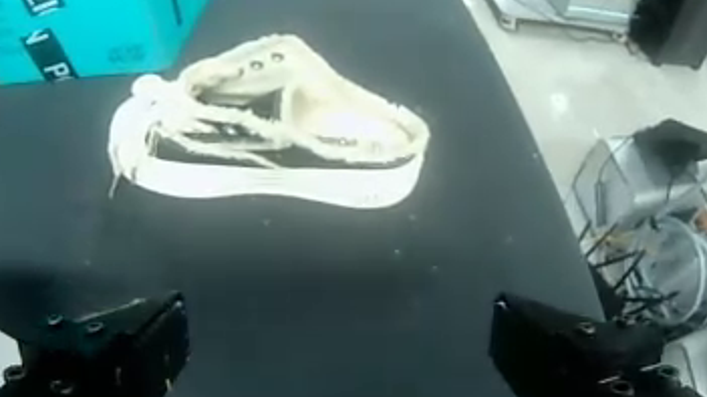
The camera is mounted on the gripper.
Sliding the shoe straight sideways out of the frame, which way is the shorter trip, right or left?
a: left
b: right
a
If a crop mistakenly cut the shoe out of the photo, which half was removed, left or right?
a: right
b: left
b
